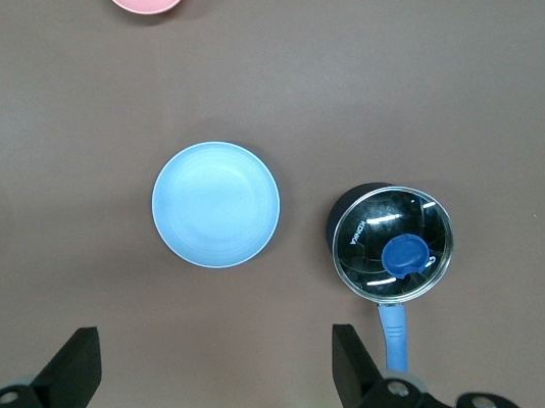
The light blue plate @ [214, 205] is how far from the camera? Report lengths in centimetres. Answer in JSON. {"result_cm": 64.0}
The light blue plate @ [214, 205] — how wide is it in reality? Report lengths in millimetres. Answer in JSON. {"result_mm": 201}
